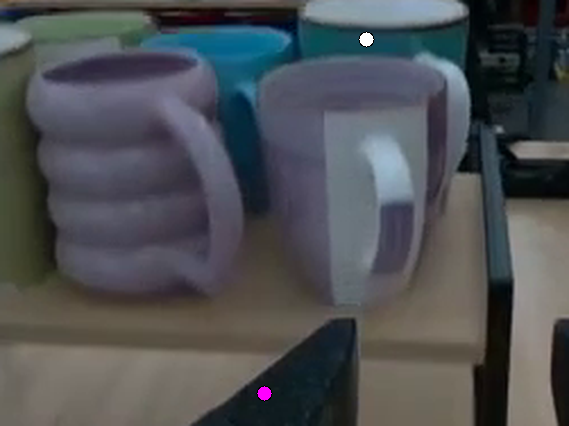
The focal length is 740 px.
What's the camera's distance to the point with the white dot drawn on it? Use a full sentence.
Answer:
The depth of the point with the white dot drawn on it is 0.372m.
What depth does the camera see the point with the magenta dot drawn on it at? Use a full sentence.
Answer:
The point with the magenta dot drawn on it sits 0.078m from the camera.
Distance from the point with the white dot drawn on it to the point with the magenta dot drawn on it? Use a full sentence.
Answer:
Straight-line distance, the point with the magenta dot drawn on it to the point with the white dot drawn on it: 0.315m.
